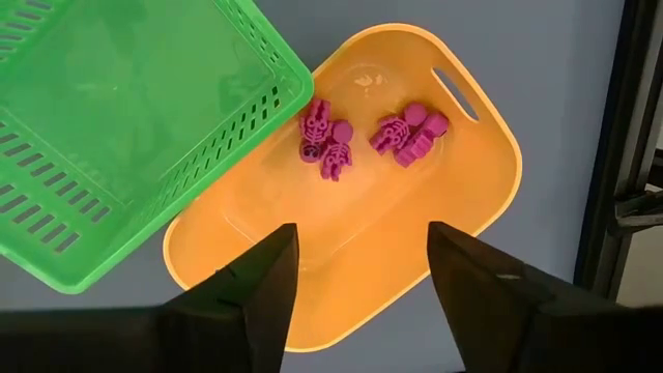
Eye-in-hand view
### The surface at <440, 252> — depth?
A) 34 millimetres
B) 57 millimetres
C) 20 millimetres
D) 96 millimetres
D)

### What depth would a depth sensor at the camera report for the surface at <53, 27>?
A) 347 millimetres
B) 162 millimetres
B)

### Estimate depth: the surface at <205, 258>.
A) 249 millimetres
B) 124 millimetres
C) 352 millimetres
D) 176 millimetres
D)

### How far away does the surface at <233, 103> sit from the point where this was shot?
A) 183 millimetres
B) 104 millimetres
A)

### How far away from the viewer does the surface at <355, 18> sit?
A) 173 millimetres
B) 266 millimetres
A)

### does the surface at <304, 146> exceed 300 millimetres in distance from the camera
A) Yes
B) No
B)

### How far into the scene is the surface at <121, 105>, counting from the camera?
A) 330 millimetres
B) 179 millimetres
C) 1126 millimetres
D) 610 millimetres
B)

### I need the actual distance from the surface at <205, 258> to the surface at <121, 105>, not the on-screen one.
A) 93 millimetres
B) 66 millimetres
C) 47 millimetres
A)

